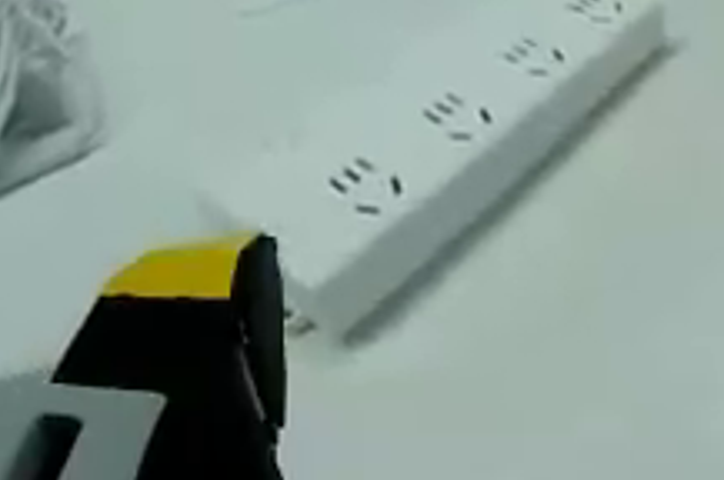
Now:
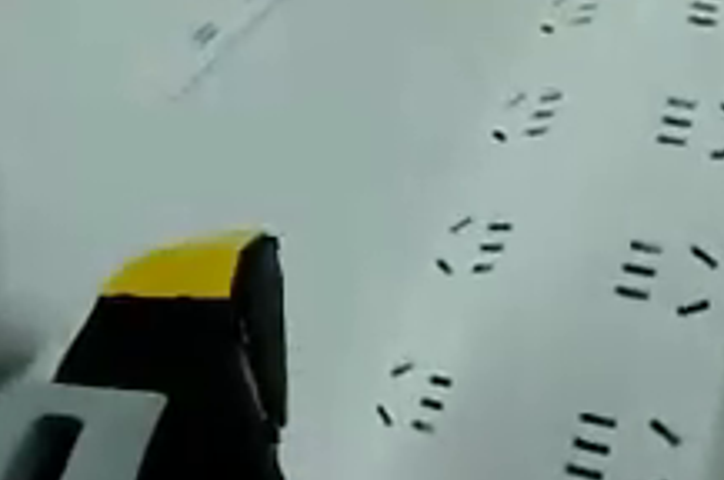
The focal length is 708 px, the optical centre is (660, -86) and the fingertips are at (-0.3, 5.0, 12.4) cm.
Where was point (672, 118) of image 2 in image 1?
[518, 47]
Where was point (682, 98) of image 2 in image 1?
[532, 40]
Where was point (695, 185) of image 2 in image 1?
[507, 82]
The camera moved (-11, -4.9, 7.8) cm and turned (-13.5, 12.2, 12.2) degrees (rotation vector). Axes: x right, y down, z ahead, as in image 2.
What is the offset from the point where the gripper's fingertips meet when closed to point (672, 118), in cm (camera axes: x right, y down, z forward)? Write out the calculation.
Same point in image 1: (518, 47)
Lens distortion: small
With the camera's turn undone = (518, 47) rotated by (13.5, -12.2, -12.2) degrees = (373, -73)
Disparity in x = 373 - 672 = -299 px
Pixels from centre = 373 - 660 = -287 px
Depth = (focal length × move right - pixels from centre × move ahead) / disparity = (708 × (-11) - (-287) × 7.8) / (-299) = (-7788 - (-2238.6)) / (-299) = -5549.4 / (-299) = 18.6 cm
Right of the camera = (x - centre x) × depth / focal length = (672 - 660) × 18.6 / 708 = 0.3 cm
Down from the camera = (y - centre y) × depth / focal length = (118 - (-86)) × 18.6 / 708 = 5.4 cm
From the fingertips = (right, down, depth) - fingertips = (0.3, 5.4, 18.6) - (-0.3, 5.0, 12.4) = (0.6, 0.4, 6.2) cm
Between the fingers? no
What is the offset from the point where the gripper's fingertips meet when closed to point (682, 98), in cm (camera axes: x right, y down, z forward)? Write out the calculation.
Same point in image 1: (532, 40)
Lens distortion: small
With the camera's turn undone = (532, 40) rotated by (13.5, -12.2, -12.2) degrees = (386, -83)
Disparity in x = 386 - 682 = -296 px
Pixels from centre = 386 - 660 = -274 px
Depth = (focal length × move right - pixels from centre × move ahead) / disparity = (708 × (-11) - (-274) × 7.8) / (-296) = (-7788 - (-2137.2)) / (-296) = -5650.8 / (-296) = 19.1 cm
Right of the camera = (x - centre x) × depth / focal length = (682 - 660) × 19.1 / 708 = 0.6 cm
Down from the camera = (y - centre y) × depth / focal length = (98 - (-86)) × 19.1 / 708 = 5.0 cm
From the fingertips = (right, down, depth) - fingertips = (0.6, 5.0, 19.1) - (-0.3, 5.0, 12.4) = (0.9, 0.0, 6.7) cm
Between the fingers? no
